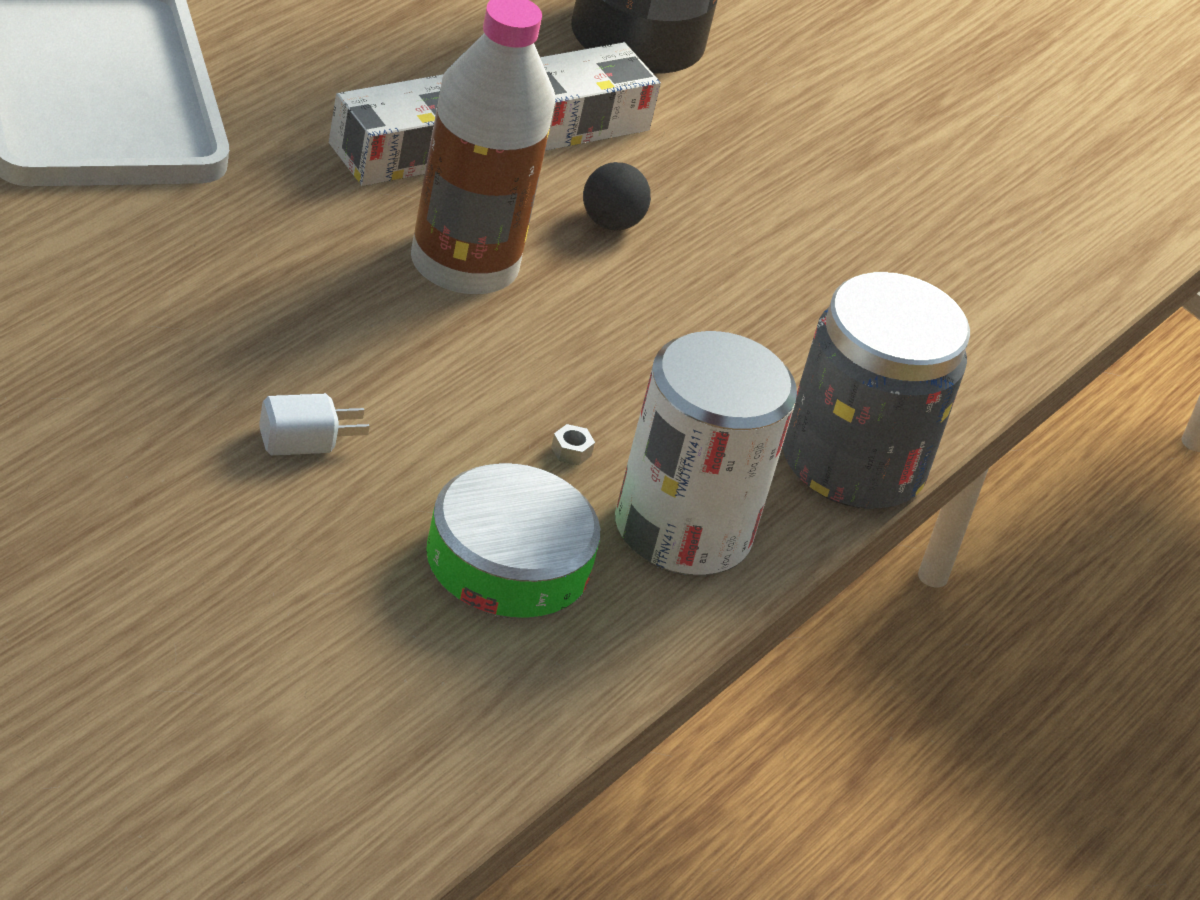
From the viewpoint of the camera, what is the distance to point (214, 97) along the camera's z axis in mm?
1754

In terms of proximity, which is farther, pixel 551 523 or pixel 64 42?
pixel 64 42

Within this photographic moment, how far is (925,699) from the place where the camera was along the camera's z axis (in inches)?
102.58

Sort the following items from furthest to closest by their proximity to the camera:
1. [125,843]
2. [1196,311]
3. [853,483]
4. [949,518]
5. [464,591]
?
1. [949,518]
2. [1196,311]
3. [853,483]
4. [464,591]
5. [125,843]

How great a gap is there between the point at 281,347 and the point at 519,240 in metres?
0.153

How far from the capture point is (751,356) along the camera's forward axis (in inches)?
59.42

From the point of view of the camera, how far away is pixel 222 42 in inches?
71.69

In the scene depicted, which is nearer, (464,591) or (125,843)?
(125,843)

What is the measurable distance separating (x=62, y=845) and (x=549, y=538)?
0.978ft

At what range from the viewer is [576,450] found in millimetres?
1584

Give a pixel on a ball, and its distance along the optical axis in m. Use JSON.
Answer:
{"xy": [616, 196], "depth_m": 1.724}

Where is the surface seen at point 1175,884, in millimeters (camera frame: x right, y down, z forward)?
(482, 364, 2496)

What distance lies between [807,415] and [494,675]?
0.241m

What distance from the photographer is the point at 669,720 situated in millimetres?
1480

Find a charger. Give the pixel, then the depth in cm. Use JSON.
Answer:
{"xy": [305, 424], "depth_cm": 154.0}

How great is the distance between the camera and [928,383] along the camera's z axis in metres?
1.551

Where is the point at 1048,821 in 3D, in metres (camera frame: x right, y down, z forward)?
(0.379, 0.314, 2.523)

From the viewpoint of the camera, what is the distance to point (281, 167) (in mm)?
1738

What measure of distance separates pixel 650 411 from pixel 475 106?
0.219 metres
